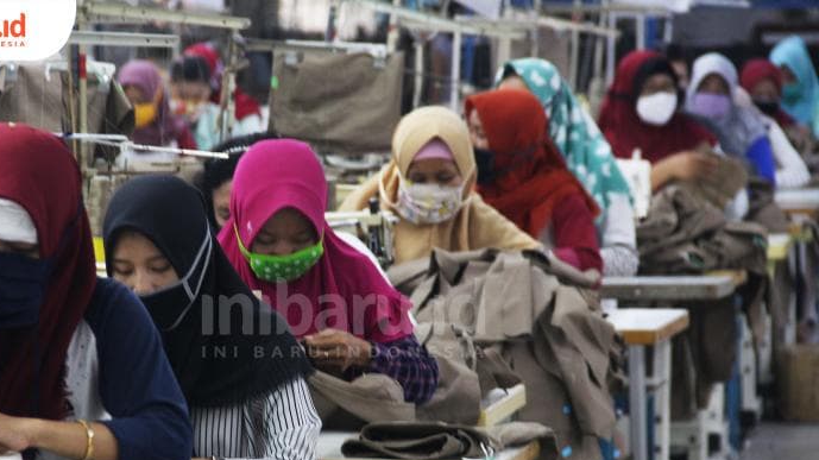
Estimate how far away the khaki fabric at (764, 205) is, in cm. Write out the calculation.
Endpoints: (767, 182), (767, 232)
Real size ~ 23.5 cm
Size in pixels = 232 - 182 = 50 px
Focal length ~ 3850 px
Distance from the camera = focal length * real size / size in pixels = 3850 * 23.5 / 50 = 1809.5 cm
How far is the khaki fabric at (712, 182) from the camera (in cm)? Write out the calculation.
Endpoints: (692, 178), (746, 209)
Real size ~ 26.8 cm
Size in pixels = sqrt((746 - 692)**2 + (209 - 178)**2) = 62 px
Distance from the camera = focal length * real size / size in pixels = 3850 * 26.8 / 62 = 1664.2 cm
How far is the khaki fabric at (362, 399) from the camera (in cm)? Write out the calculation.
Endpoints: (314, 400), (415, 406)
Real size ~ 21.2 cm
Size in pixels = sqrt((415 - 314)**2 + (406 - 400)**2) = 101 px
Distance from the camera = focal length * real size / size in pixels = 3850 * 21.2 / 101 = 808.1 cm
